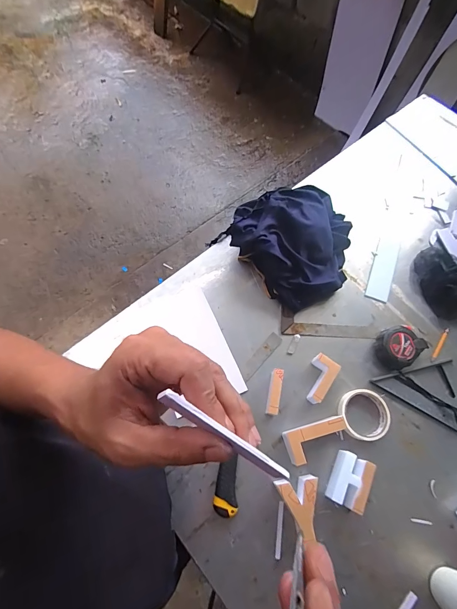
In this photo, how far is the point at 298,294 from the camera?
2.194ft

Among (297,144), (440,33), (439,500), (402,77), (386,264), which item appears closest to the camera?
(439,500)

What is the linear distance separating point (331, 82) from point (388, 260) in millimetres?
1614

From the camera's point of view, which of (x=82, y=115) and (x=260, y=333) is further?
(x=82, y=115)

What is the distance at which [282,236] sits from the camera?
0.662m

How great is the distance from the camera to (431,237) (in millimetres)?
762

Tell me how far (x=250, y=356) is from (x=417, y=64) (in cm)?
165.7

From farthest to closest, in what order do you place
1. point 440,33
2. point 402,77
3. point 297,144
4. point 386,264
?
point 297,144 > point 402,77 > point 440,33 > point 386,264

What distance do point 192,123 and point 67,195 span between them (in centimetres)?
85.0

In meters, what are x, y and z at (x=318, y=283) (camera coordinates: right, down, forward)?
(0.187, -0.043, 0.661)

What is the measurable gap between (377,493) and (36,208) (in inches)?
75.82

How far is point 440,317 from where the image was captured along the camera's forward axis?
2.251ft

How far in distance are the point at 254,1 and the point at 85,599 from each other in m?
2.267

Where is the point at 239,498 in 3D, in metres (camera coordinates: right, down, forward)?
(0.019, 0.337, 0.552)

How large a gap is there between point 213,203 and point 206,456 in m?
1.659

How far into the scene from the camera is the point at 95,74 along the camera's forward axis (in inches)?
85.01

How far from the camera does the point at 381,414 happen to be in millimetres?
608

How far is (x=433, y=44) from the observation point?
136.4cm

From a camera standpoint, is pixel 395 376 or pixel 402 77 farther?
pixel 402 77

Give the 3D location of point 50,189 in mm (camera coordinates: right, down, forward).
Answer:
(-991, -638, 1768)

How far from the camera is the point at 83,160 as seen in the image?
1.869 m

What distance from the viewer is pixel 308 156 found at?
181.1 cm

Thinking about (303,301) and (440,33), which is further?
(440,33)
